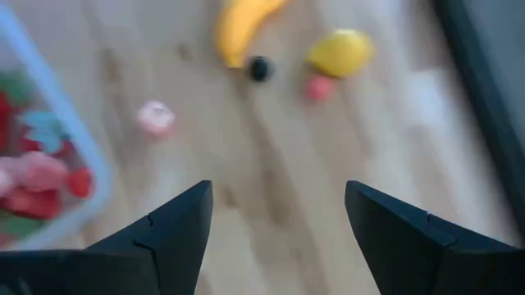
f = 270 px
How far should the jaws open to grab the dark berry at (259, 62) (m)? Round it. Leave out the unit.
0.02
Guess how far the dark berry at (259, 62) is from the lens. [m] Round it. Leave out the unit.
0.24
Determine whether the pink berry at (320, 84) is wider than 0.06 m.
no
